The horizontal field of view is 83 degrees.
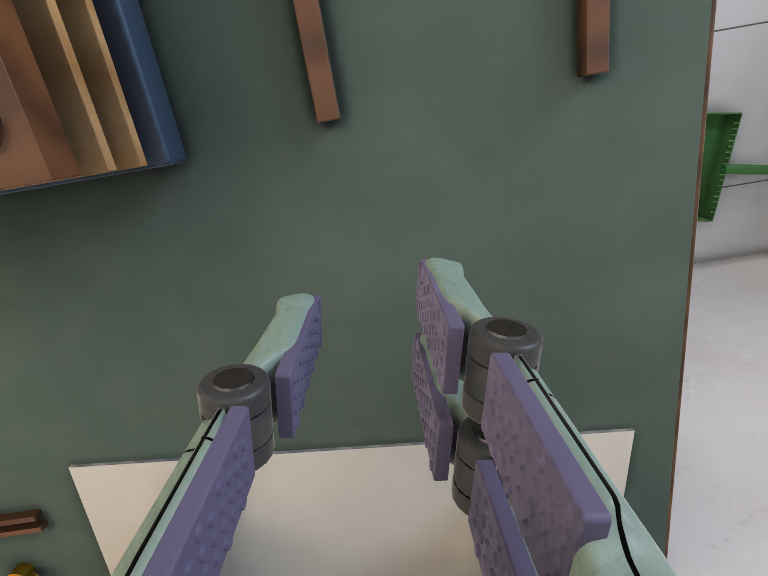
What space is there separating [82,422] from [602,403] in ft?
1.232

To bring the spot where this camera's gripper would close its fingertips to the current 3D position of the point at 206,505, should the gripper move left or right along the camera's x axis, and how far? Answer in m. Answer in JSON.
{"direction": "left", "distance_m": 0.022}

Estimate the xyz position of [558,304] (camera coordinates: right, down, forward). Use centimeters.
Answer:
(11.6, 1.1, 29.0)

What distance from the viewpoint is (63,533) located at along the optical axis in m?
0.350

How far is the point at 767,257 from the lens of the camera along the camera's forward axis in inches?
43.45

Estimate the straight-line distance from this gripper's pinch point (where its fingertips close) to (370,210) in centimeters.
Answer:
15.1

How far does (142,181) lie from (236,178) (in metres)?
0.055

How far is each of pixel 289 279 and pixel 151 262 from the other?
86mm

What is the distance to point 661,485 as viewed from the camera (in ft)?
1.136

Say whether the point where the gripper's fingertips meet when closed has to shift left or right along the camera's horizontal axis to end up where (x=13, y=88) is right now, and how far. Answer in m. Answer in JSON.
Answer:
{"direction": "left", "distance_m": 0.111}

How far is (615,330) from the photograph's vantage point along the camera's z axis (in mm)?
298

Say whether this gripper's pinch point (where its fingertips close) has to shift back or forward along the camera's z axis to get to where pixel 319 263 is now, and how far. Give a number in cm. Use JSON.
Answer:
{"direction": "forward", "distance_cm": 14.7}

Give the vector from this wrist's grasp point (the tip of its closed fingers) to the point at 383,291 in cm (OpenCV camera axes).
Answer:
(0.4, -1.5, 15.5)

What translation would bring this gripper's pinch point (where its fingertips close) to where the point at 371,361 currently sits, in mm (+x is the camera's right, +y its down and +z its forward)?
(-4, 33, 173)

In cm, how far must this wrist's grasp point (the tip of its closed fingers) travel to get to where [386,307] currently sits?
15.9

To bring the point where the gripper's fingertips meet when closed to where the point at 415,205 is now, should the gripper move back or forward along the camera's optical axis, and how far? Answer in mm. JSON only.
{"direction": "forward", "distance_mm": 136}

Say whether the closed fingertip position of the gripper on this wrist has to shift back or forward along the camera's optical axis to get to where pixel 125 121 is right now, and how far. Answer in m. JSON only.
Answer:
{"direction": "forward", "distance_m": 0.068}

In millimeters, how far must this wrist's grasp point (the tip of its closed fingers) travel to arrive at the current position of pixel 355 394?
191

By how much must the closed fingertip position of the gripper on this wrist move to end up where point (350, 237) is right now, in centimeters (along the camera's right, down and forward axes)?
(-1.6, -4.9, 14.2)

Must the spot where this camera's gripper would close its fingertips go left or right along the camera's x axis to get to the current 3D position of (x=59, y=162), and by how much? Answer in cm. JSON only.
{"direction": "left", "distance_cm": 10.7}
